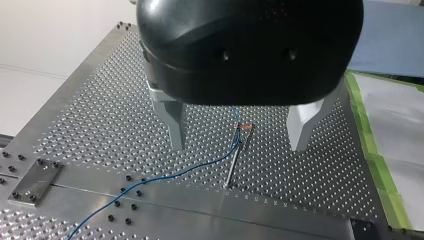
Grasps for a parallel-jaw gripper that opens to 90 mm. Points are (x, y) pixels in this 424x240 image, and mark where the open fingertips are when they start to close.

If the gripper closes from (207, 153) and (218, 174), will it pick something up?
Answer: No

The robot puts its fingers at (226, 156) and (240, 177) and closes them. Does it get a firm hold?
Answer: Yes

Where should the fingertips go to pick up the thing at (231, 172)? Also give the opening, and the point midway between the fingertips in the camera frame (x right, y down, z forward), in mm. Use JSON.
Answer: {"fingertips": [[226, 163], [240, 167]], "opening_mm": 28, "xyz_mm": [36, 73, 612]}

